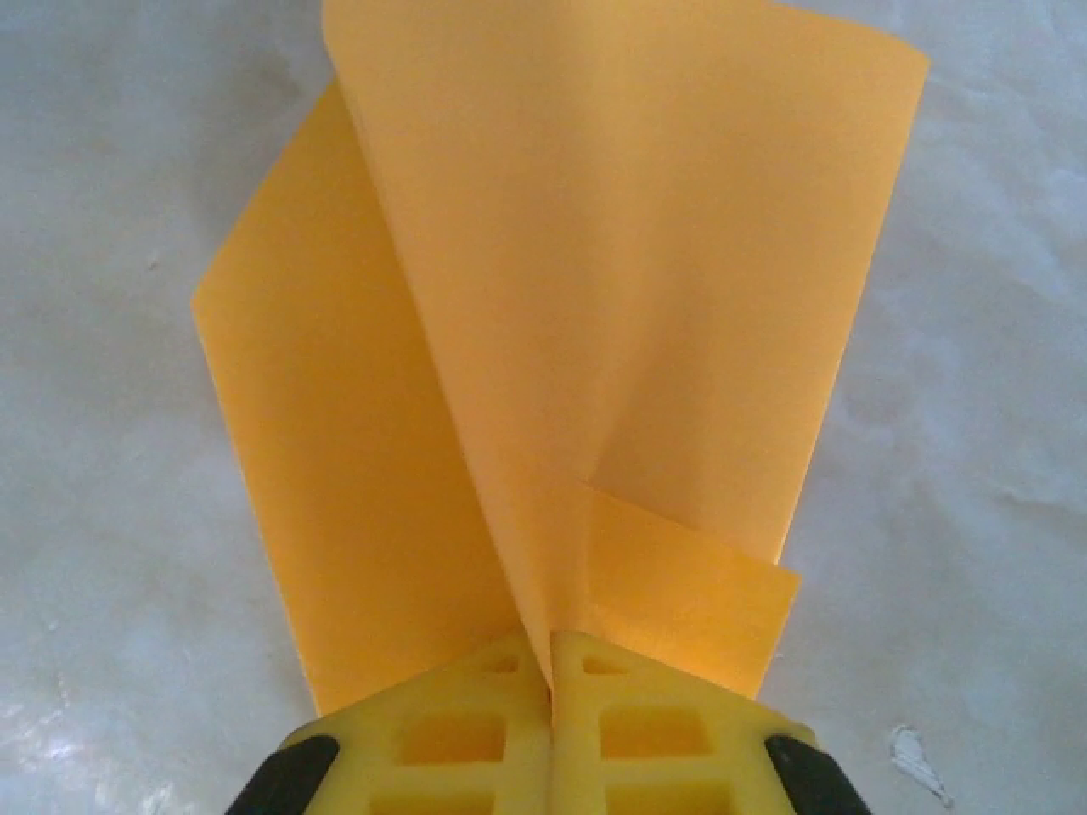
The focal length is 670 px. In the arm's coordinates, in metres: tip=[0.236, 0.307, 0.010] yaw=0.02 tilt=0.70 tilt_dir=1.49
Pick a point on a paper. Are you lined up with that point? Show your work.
Paper: at (571, 343)
Spot straight below the gripper: (546, 664)
Offset right in the picture ≈ 0.004 m
Offset up in the picture ≈ 0.048 m
Picture right, in the arm's axes = (cos(yaw), sin(yaw)) = (cos(0.02), sin(0.02)) = (1.000, 0.020)
Picture up, in the arm's axes = (-sin(yaw), cos(yaw)) = (-0.020, 1.000)
Move = offset right × picture right + offset up × picture up = 0.004 × (1.000, 0.020) + 0.048 × (-0.020, 1.000) = (0.003, 0.048) m
New position = tip + move = (0.236, 0.307) + (0.003, 0.048) = (0.239, 0.355) m
Length of the move = √(0.003² + 0.048²) = 0.048 m
Lined up (within 0.02 m)? 0.048 ≥ 0.02, so no
